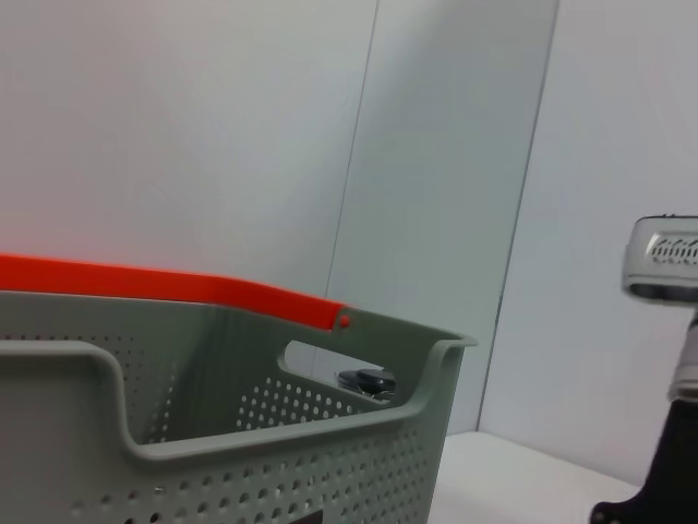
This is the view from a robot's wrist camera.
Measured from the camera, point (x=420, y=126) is seventy-six centimetres away.
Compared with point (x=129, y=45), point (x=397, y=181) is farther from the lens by twenty-six centimetres.
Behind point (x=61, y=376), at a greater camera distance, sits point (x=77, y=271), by twenty-seven centimetres.
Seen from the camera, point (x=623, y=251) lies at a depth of eighty-nine centimetres.
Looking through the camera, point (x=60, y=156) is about forty-seven centimetres away.
